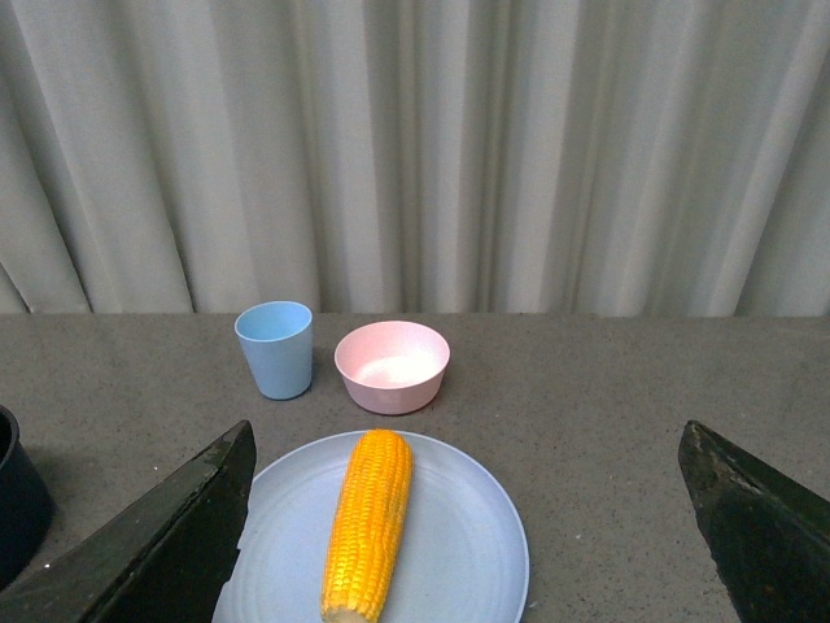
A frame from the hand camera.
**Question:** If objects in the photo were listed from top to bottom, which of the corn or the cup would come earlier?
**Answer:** the cup

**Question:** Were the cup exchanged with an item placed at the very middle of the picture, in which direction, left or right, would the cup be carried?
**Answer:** right

